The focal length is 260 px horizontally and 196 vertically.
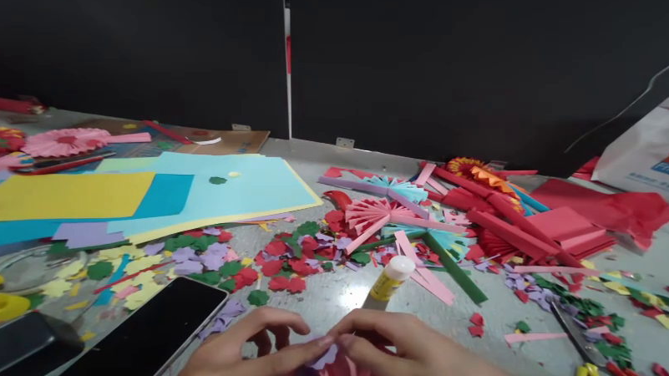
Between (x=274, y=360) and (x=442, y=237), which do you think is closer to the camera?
(x=274, y=360)

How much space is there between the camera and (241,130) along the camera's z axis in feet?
2.39

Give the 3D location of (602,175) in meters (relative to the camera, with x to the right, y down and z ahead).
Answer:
(0.770, -0.048, 0.713)

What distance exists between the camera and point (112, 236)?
39.2cm

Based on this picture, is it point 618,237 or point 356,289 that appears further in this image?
point 618,237

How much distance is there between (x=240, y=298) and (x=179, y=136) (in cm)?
54.8

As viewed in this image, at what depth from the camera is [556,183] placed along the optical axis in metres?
0.70

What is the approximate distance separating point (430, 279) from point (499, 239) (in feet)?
0.53

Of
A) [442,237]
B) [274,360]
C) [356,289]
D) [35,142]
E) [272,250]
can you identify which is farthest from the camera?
[35,142]

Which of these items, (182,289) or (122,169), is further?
(182,289)

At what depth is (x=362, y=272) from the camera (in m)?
0.37

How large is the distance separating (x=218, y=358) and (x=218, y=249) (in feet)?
0.72

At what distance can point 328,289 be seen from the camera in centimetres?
34.4

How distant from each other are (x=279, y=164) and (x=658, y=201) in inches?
33.22

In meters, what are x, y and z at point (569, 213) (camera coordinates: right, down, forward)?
(0.503, 0.071, 0.528)

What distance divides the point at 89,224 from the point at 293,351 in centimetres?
40.5

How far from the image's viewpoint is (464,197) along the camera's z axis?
52.1 cm

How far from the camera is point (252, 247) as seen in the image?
401mm

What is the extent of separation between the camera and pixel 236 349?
19.3 cm

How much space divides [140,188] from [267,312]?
16.52 inches

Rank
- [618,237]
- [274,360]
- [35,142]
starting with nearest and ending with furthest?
[274,360], [618,237], [35,142]

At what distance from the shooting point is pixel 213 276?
0.35 metres

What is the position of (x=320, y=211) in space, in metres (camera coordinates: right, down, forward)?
(-0.025, 0.059, 0.483)
